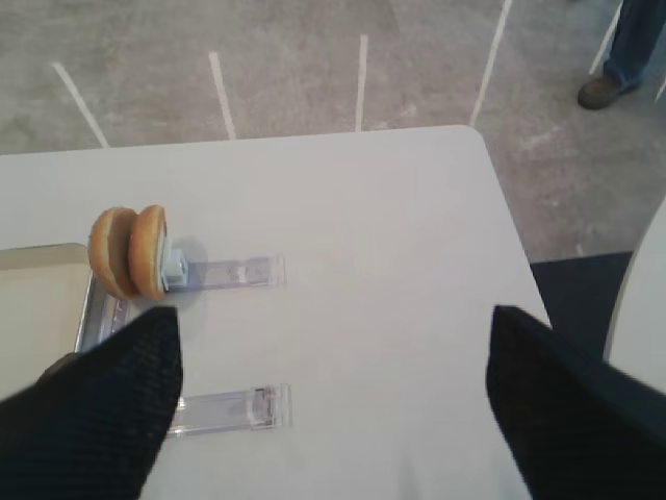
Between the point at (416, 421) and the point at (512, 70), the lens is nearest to the point at (416, 421).
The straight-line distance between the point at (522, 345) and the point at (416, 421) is 40.9 cm.
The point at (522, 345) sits 10.2 cm from the camera.
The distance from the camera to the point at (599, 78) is 196.8 cm.
